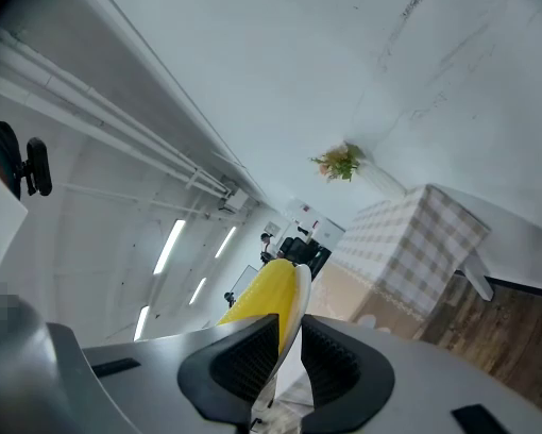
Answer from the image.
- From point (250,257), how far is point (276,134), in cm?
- Straight line: 446.4 centimeters.
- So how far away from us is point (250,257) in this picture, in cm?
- 491.4 centimeters.
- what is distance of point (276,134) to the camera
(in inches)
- Somewhere near 33.9 inches.
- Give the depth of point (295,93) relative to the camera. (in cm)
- Approximately 48.0 centimeters.
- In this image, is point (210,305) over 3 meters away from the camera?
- yes
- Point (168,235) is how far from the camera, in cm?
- Approximately 273.8 centimeters.
